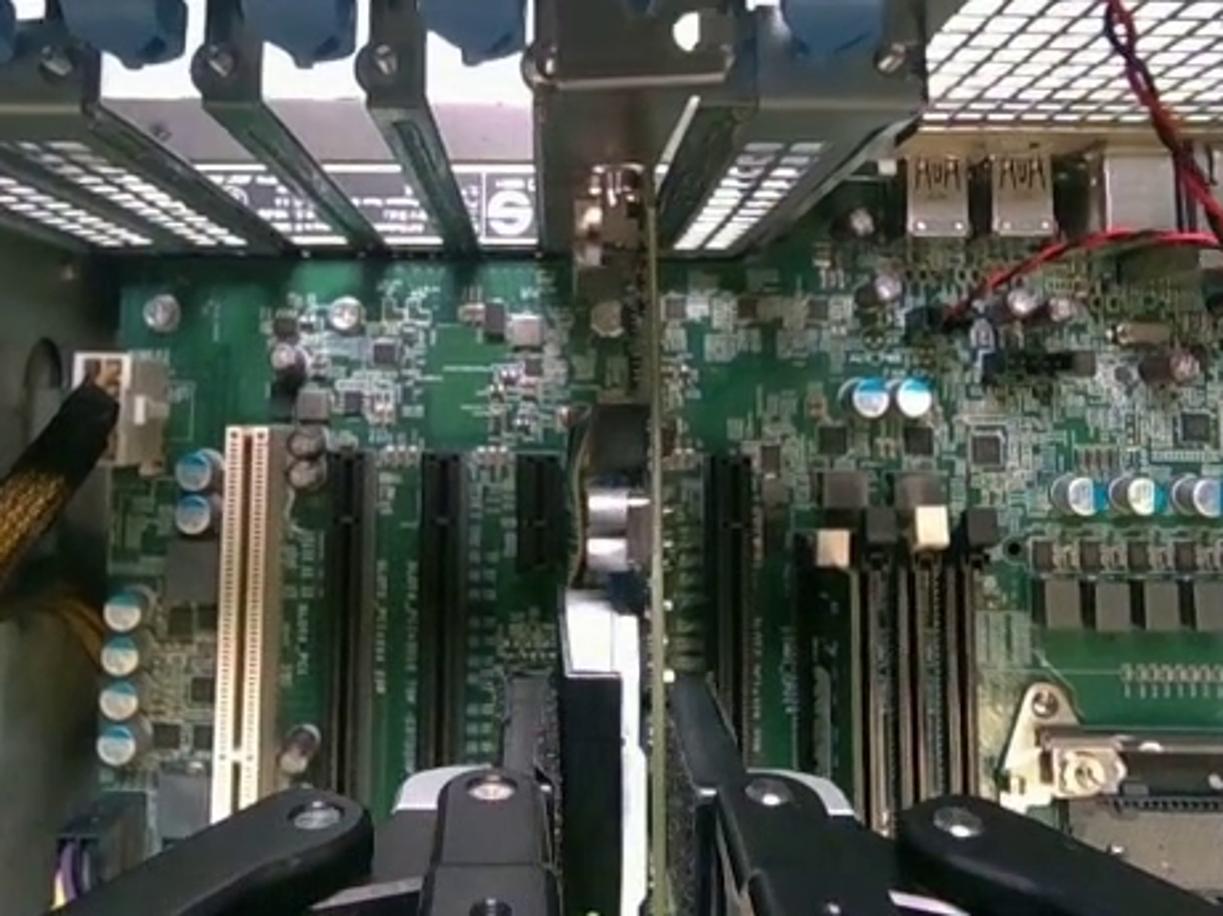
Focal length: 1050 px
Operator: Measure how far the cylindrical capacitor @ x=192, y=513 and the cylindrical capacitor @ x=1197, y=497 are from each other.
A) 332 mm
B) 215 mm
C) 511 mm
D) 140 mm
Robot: B) 215 mm
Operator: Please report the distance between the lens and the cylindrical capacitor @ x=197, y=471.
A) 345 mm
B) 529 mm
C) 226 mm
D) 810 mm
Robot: C) 226 mm
